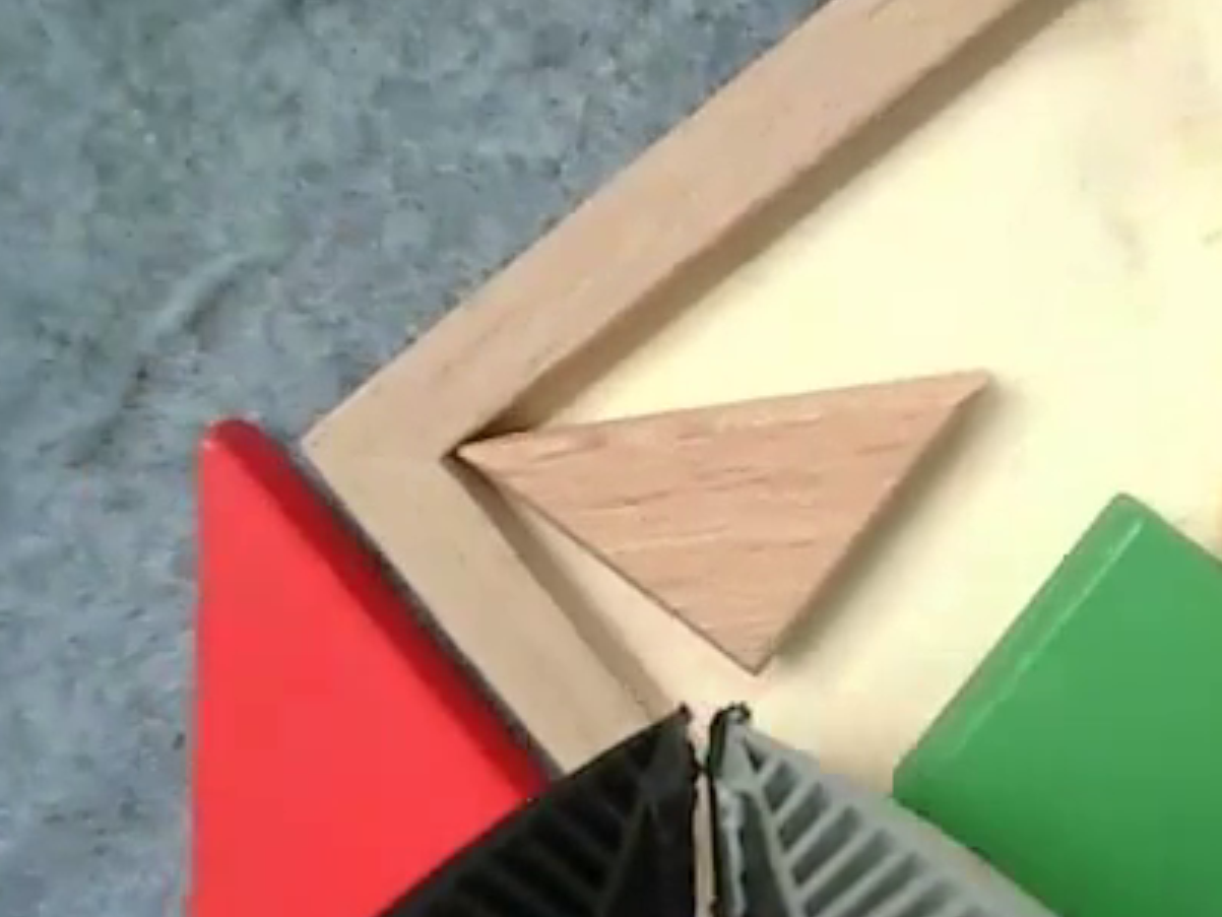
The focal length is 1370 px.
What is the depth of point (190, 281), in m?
0.135
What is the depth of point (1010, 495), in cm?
13.0
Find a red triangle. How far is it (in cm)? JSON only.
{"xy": [355, 760], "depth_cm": 13.6}
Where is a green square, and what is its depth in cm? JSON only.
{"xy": [1159, 750], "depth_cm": 12.6}
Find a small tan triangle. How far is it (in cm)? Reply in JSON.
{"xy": [726, 510], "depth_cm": 12.8}
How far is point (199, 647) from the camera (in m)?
0.134
